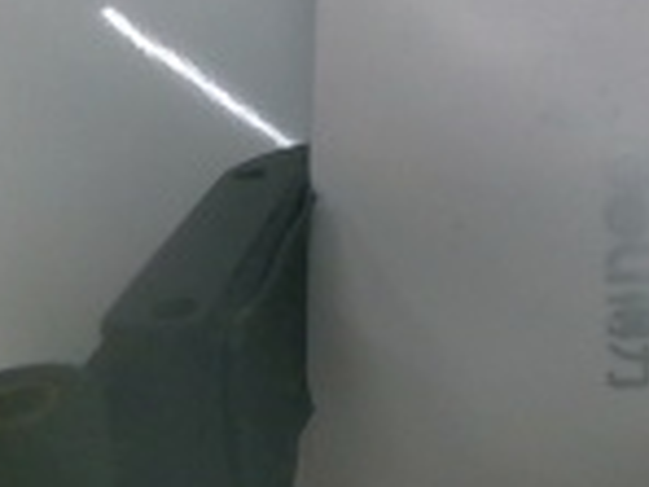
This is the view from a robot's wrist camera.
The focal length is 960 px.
What depth would a depth sensor at the camera report for the white eraser seen at (620,199)?
roughly 3.4 inches
Could you estimate how far pixel (493,322) is from the camera?
roughly 3.4 inches
I'd like the distance from the camera to pixel (322,445).
roughly 3.6 inches
